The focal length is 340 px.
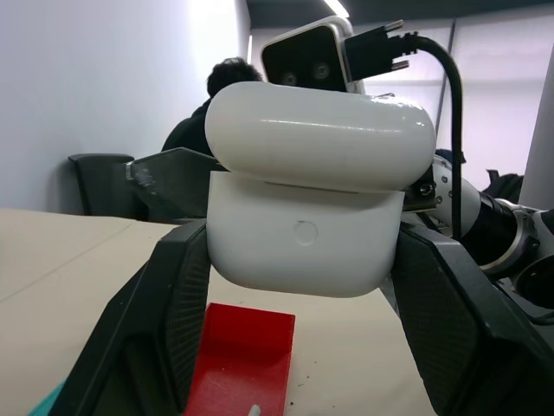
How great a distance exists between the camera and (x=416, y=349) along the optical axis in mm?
77

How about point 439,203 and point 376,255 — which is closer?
point 376,255

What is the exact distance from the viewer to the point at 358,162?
0.244ft

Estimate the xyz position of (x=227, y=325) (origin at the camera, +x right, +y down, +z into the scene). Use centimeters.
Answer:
(-4.3, 10.2, 30.3)

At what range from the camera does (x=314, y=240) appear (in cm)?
8.5

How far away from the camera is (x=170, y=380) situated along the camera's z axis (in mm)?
65

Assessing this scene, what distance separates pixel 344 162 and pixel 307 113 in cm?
1.3

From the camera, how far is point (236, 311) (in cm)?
29.8

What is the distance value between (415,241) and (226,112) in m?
0.05

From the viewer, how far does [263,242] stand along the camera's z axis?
0.280 feet

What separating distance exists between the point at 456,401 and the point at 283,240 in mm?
48

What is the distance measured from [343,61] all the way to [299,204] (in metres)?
0.11

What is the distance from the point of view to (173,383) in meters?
0.07

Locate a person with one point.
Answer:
(227, 80)

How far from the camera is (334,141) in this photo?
0.241 feet

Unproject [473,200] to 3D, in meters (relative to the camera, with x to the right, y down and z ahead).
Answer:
(0.147, -0.007, 0.252)
